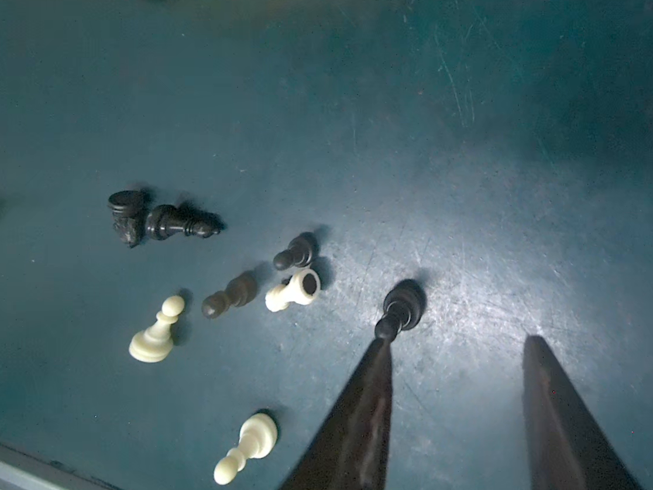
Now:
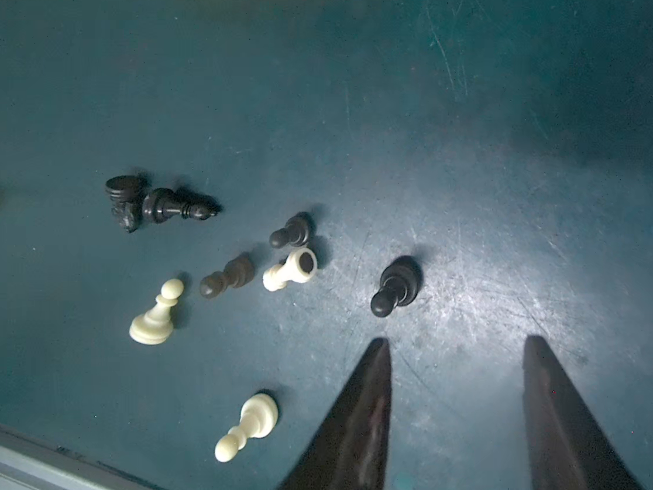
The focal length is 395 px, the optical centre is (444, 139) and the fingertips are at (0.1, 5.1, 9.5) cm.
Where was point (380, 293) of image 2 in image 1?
[384, 319]
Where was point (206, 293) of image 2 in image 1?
[209, 313]
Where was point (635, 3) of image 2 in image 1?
[643, 35]
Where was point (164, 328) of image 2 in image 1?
[164, 345]
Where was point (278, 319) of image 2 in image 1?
[279, 339]
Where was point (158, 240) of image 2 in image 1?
[160, 255]
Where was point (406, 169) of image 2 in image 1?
[412, 193]
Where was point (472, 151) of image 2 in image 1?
[478, 177]
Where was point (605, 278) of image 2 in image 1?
[609, 308]
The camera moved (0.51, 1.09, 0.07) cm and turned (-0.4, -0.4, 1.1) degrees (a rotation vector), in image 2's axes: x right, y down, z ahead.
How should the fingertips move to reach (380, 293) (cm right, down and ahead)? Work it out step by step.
Match in image 1: (384, 319)
Lens distortion: small, but non-square pixels can throw off triangulation
Estimated depth ≈ 19.1 cm
Right of the camera ≈ -3.1 cm
Down from the camera ≈ 6.9 cm
From the fingertips = (right, down, depth) - fingertips = (-3.1, 6.9, 19.1) - (0.1, 5.1, 9.5) = (-3.2, 1.8, 9.6) cm
Would the fingertips close on that exact spot? no
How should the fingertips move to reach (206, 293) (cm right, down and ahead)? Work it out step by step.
Match in image 1: (209, 313)
Lens distortion: small
With the camera's turn undone = (209, 313) rotated by (0.4, 0.4, -1.1) degrees = (217, 313)
Parallax in y = 313 - 293 = 20 px
Pixels from centre = 313 - 139 = 174 px
Depth = (focal length · move down - pixels from centre · move ahead) / parallax = (395 · 1.09 - 174 · 0.07) / 20 = (430.55 - 12.18) / 20 = 418.37 / 20 = 20.9 cm
Right of the camera ≈ -12.7 cm
Down from the camera ≈ 7.6 cm
From the fingertips = (right, down, depth) - fingertips = (-12.7, 7.6, 20.9) - (0.1, 5.1, 9.5) = (-12.8, 2.5, 11.4) cm
Would the fingertips close on that exact spot? no
